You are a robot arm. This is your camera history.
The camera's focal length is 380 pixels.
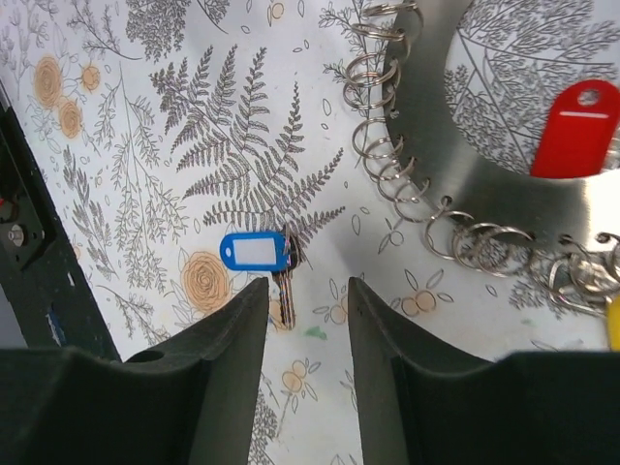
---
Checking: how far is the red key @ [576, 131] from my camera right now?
Approx. 13.6 cm
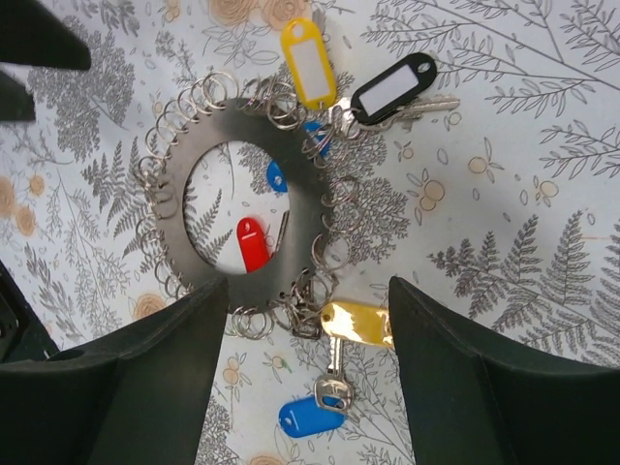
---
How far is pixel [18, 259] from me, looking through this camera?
Approx. 36.4 cm
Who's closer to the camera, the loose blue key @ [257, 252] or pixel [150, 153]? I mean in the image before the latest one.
The loose blue key @ [257, 252]
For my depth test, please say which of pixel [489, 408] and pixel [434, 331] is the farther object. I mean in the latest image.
Pixel [434, 331]
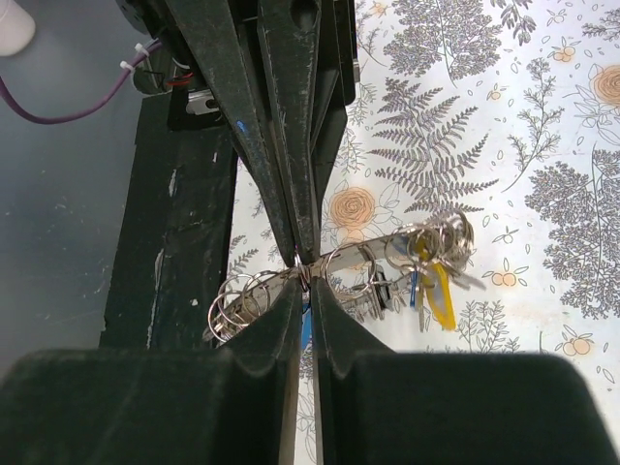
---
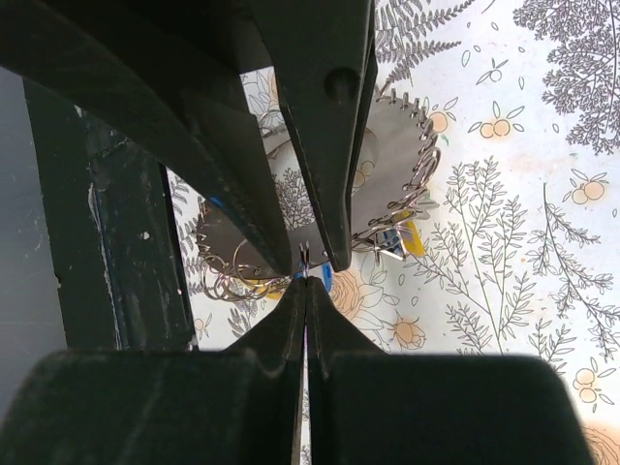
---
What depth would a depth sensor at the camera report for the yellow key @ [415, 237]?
Approx. 23.6 cm
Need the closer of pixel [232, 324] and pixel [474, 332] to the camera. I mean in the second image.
Pixel [474, 332]
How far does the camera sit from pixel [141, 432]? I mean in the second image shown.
Approx. 7.6 cm
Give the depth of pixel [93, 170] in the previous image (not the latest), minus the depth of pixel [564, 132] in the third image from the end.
25.8 cm
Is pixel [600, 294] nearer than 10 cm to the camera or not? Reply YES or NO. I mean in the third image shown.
NO
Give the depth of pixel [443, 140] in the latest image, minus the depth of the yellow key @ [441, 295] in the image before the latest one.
-5.3 cm
